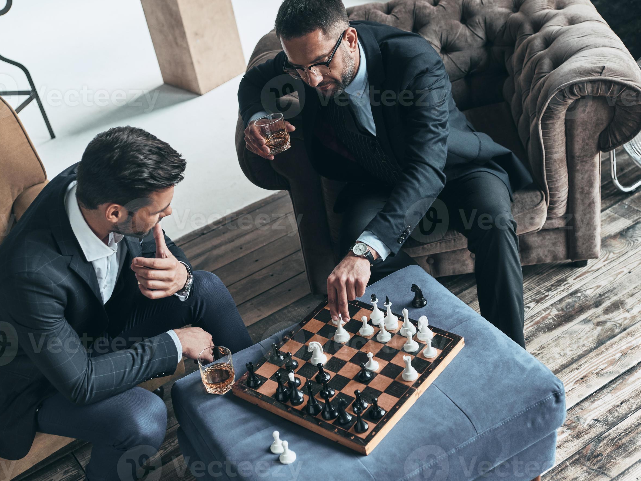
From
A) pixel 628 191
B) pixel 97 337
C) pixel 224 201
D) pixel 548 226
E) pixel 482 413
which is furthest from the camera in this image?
pixel 224 201

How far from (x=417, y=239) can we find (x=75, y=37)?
4813 millimetres

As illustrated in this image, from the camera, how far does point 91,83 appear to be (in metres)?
5.02

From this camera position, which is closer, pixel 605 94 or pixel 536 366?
pixel 536 366

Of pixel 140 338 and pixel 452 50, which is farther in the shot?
pixel 452 50

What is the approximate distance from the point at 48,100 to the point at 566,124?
387 centimetres

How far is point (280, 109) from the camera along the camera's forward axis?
2.40 metres

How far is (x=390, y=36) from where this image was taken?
2.17 metres

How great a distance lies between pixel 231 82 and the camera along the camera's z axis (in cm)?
469

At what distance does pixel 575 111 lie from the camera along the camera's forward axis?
2160 mm

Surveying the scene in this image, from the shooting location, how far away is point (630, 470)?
71.8 inches

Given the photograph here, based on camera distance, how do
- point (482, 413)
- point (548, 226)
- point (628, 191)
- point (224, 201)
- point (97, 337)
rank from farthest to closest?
point (224, 201)
point (628, 191)
point (548, 226)
point (97, 337)
point (482, 413)

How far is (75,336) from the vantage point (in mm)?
1641

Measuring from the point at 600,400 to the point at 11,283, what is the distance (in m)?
1.65

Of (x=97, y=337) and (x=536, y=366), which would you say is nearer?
(x=536, y=366)

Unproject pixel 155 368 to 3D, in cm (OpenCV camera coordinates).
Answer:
(-42, 32, 173)

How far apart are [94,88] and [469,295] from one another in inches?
138

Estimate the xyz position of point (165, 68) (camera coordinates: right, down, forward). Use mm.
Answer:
(-1088, -1209, 4783)

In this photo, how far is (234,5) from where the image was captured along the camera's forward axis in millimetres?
5896

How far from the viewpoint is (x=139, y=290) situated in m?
1.94

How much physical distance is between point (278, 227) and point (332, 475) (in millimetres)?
1782

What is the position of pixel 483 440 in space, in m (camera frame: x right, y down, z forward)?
(0.35, 0.43, 1.49)

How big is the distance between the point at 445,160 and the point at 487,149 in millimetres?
216
